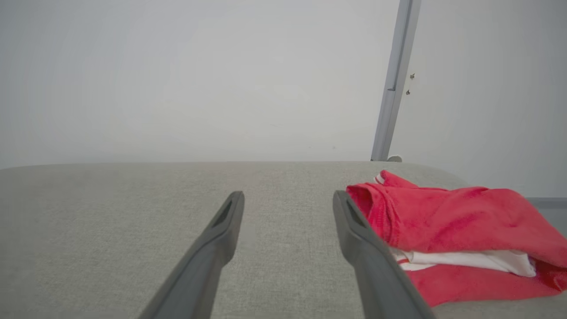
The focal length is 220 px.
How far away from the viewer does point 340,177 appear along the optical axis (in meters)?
0.368

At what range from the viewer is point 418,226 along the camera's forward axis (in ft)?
0.682

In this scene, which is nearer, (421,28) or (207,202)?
(207,202)

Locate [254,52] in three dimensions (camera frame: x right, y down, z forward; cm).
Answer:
(-6.4, -26.8, 47.4)

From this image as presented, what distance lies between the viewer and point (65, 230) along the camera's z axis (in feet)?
0.910

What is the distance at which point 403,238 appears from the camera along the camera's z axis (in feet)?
0.647

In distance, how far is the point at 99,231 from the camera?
10.66 inches

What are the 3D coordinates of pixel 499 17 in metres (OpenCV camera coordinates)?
(0.498, -0.366, 0.473)

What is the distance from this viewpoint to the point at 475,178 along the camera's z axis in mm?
689

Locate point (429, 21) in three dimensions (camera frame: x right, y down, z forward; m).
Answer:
(0.327, -0.346, 0.479)

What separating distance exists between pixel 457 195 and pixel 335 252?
0.499ft

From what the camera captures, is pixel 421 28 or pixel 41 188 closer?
pixel 41 188

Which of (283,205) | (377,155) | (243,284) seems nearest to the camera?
(243,284)

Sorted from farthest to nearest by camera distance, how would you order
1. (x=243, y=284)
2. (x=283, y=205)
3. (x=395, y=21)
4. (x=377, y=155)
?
(x=377, y=155) > (x=395, y=21) > (x=283, y=205) > (x=243, y=284)

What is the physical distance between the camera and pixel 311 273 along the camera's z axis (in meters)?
0.215

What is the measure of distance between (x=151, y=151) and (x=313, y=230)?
53.7 cm

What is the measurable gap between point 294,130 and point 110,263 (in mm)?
446

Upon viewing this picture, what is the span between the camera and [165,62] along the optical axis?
487 mm

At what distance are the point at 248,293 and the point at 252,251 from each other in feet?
0.148

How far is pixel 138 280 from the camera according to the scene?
8.46 inches

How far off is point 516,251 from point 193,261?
0.912 feet

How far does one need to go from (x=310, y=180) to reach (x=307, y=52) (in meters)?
0.298

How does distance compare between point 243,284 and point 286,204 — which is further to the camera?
point 286,204
